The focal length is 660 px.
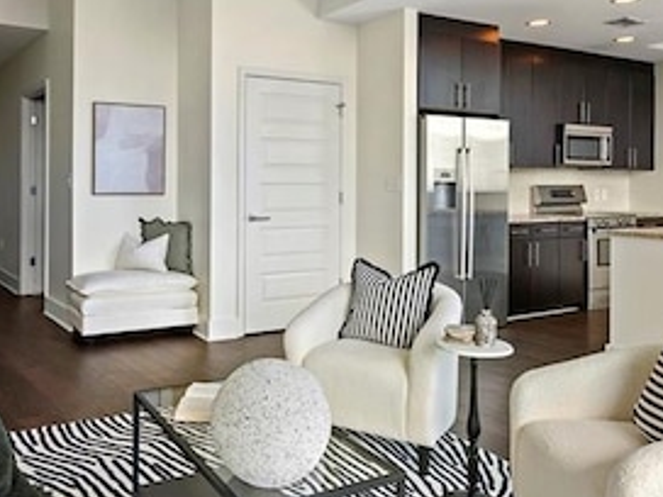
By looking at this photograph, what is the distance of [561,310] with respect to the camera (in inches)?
250

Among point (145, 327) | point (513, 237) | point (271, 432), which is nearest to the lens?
point (271, 432)

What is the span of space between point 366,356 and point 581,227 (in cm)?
425

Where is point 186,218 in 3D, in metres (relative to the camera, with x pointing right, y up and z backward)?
(-1.18, 0.26, -5.18)

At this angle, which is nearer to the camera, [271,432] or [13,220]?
[271,432]

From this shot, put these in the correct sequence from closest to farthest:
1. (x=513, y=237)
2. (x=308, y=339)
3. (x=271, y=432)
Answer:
(x=271, y=432) → (x=308, y=339) → (x=513, y=237)

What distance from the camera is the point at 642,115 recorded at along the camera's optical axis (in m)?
7.22

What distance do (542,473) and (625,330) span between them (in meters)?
2.94

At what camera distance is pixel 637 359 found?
2.26 metres

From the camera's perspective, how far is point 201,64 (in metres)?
4.78

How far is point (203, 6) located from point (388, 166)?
186 centimetres

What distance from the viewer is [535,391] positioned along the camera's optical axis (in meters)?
2.15

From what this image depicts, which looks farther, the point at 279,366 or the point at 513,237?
the point at 513,237

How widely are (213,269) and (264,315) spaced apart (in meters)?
0.59

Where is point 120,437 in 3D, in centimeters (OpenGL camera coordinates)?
(-96, -84, -298)

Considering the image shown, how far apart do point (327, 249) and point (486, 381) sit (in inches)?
70.7

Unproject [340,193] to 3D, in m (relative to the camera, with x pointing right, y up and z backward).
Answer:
(0.04, 0.46, -5.37)

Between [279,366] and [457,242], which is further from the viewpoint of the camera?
[457,242]

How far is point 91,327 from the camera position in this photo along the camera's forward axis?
4655 mm

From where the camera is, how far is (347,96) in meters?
5.32

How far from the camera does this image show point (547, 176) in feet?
22.7

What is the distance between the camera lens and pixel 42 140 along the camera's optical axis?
589 cm

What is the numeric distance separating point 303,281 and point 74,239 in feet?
5.94
